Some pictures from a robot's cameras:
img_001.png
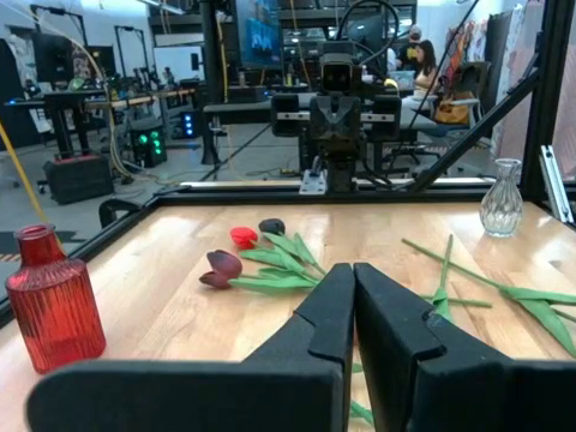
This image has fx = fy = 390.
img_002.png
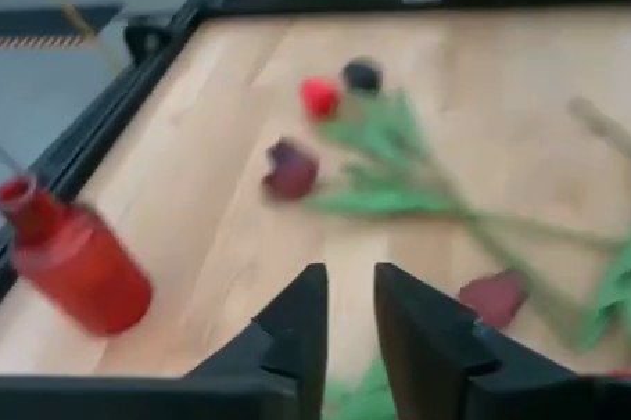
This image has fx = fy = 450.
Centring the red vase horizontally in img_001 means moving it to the right.
